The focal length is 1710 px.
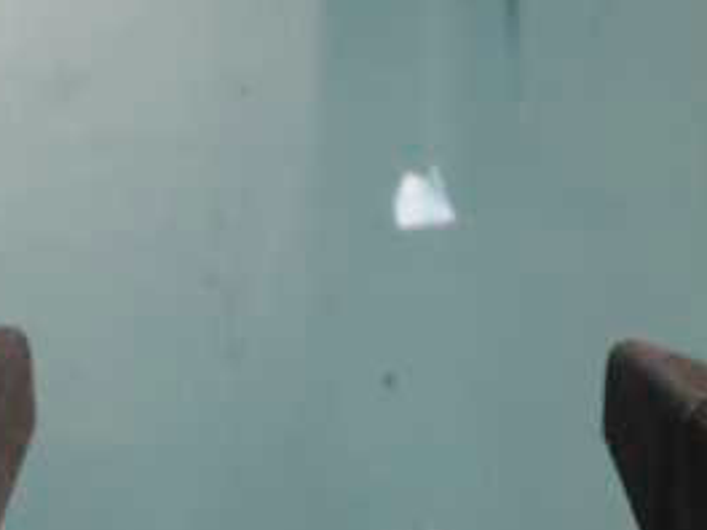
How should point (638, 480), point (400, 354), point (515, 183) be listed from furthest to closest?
point (515, 183) > point (400, 354) > point (638, 480)

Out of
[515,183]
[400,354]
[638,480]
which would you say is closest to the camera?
[638,480]

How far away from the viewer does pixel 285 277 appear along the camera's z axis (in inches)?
10.73

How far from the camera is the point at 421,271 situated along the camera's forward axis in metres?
0.275

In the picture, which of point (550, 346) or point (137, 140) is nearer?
point (550, 346)

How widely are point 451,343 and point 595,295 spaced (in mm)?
26

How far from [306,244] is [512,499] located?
2.19 inches

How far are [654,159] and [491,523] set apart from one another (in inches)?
3.06

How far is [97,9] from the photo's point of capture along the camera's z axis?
307 mm

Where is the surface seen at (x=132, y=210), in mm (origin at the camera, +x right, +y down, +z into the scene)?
(-36, -9, 279)

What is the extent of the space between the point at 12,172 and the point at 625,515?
115 mm

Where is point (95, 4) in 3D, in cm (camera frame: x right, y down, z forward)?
(-4.7, -4.7, 30.8)

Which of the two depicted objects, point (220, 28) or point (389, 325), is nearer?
point (389, 325)

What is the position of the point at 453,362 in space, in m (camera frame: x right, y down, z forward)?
(0.016, 0.015, 0.264)

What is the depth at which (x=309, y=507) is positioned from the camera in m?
0.247

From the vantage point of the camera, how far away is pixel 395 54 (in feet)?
0.998

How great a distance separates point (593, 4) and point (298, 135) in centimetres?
6.3

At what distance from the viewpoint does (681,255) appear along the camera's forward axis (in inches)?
11.02

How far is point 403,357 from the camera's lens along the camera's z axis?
0.868 ft

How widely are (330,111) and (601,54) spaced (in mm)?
51

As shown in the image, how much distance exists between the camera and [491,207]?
0.284 meters

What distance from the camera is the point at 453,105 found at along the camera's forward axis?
0.297 m

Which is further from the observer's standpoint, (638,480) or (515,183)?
(515,183)
